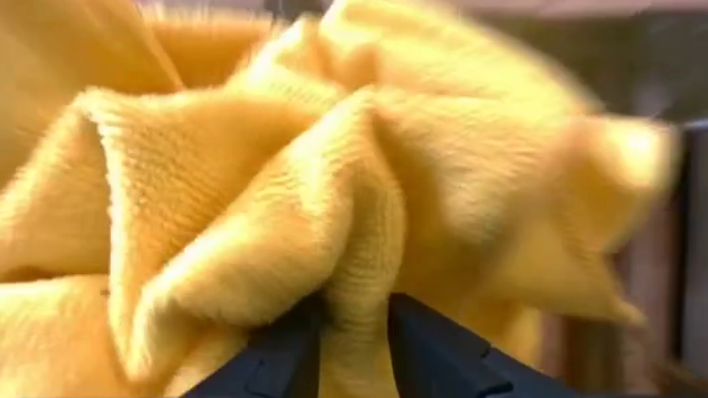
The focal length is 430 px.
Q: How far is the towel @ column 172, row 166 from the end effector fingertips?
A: Approximately 2.2 inches.
